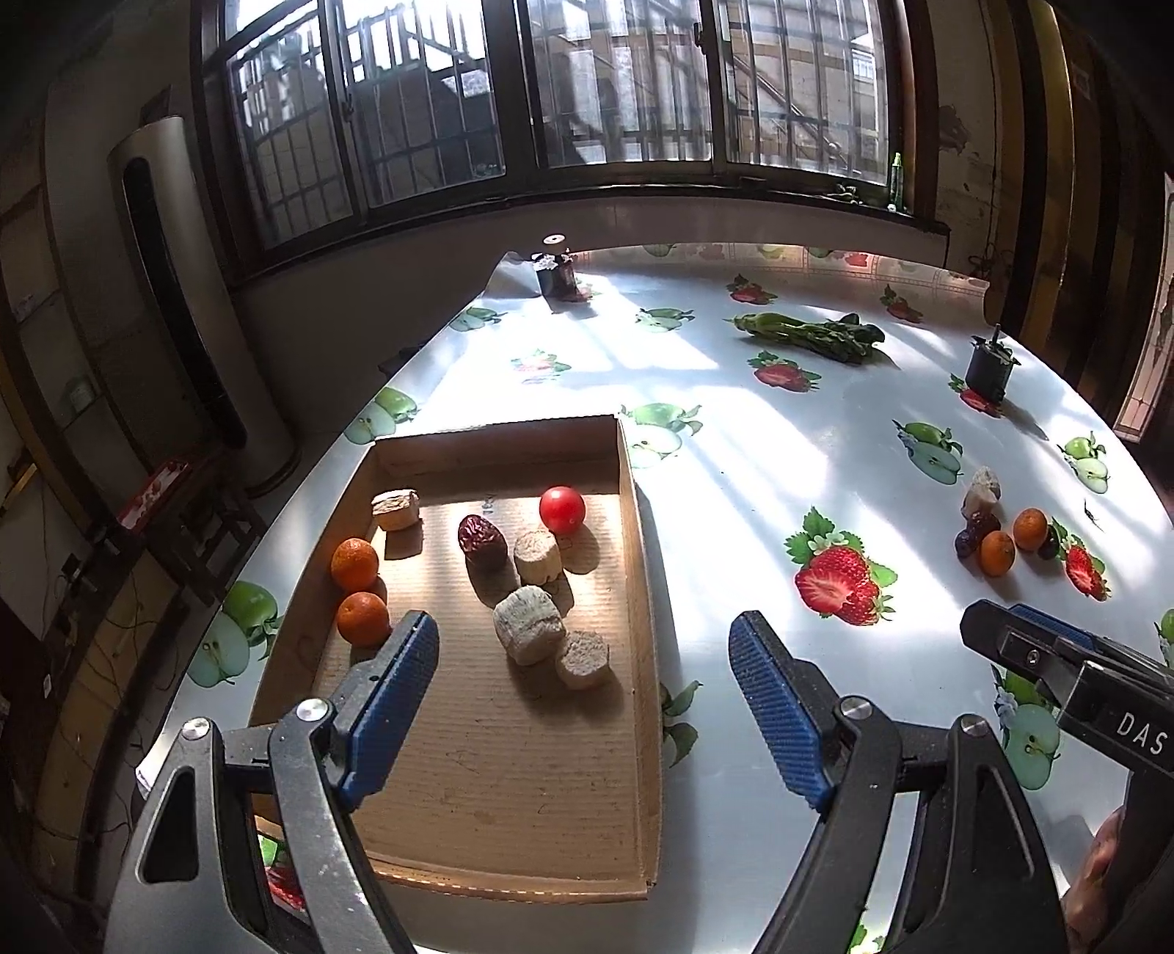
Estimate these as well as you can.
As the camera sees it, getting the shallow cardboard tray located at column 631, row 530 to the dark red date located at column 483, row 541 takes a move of 8.7 cm to the left, 0.7 cm down and 0.1 cm back.
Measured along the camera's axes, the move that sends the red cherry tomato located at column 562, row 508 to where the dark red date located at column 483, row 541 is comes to 4.6 cm to the left, 1.9 cm down and 1.8 cm back.
